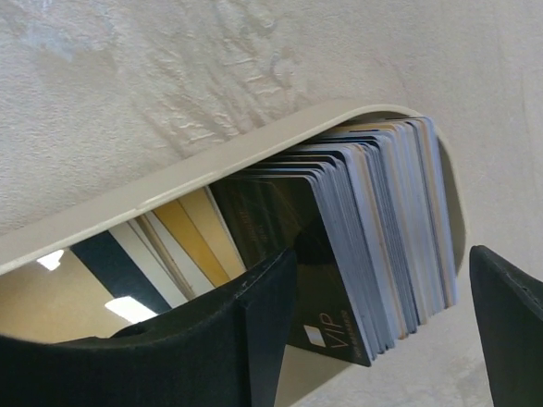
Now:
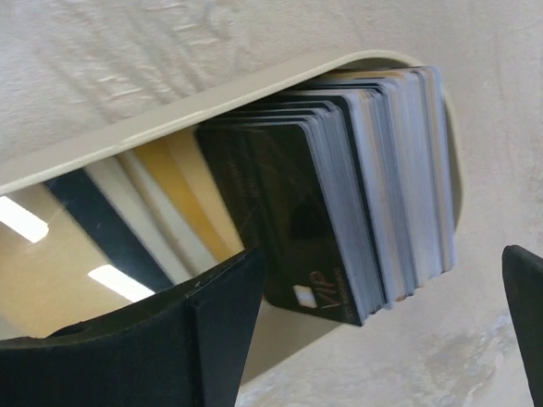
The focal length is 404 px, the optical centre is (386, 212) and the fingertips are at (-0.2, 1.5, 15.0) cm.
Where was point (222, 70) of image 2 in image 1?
[283, 115]
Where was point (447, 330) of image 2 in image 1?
[474, 355]
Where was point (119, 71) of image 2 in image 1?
[198, 119]
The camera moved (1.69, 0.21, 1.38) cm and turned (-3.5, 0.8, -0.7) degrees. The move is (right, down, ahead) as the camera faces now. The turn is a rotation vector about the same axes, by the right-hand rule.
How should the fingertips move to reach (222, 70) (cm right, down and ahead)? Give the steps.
Match in image 1: (283, 115)
Lens distortion: small
With the camera's turn undone = (283, 115) rotated by (3.5, -0.8, 0.7) degrees = (277, 87)
Parallax in x = 277 − 222 = 55 px
Pixels from centre = 277 − 386 = -109 px
Depth = (focal length × move right − pixels from centre × move ahead) / parallax = (404 × 1.69 − (-109) × 1.38) / 55 = (682.76 − (-150.42)) / 55 = 833.18 / 55 = 15.1 cm
Right of the camera = (x − centre x) × depth / focal length = (222 − 386) × 15.1 / 404 = -6.1 cm
Down from the camera = (y − centre y) × depth / focal length = (70 − 212) × 15.1 / 404 = -5.3 cm
From the fingertips = (right, down, depth) − fingertips = (-6.1, -5.3, 15.1) − (-0.2, 1.5, 15.0) = (-5.9, -6.8, 0.1) cm
Between the fingers? no
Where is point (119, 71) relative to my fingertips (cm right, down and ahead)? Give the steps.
Match in image 1: (198, 119)
Lens distortion: small
With the camera's turn undone = (198, 119) rotated by (3.5, -0.8, 0.7) degrees = (189, 89)
Parallax in x = 189 − 119 = 70 px
Pixels from centre = 189 − 386 = -197 px
Depth = (focal length × move right − pixels from centre × move ahead) / parallax = (404 × 1.69 − (-197) × 1.38) / 70 = (682.76 − (-271.86)) / 70 = 954.62 / 70 = 13.6 cm
Right of the camera = (x − centre x) × depth / focal length = (119 − 386) × 13.6 / 404 = -9.0 cm
Down from the camera = (y − centre y) × depth / focal length = (71 − 212) × 13.6 / 404 = -4.7 cm
From the fingertips = (right, down, depth) − fingertips = (-9.0, -4.7, 13.6) − (-0.2, 1.5, 15.0) = (-8.8, -6.2, -1.4) cm
Between the fingers? no
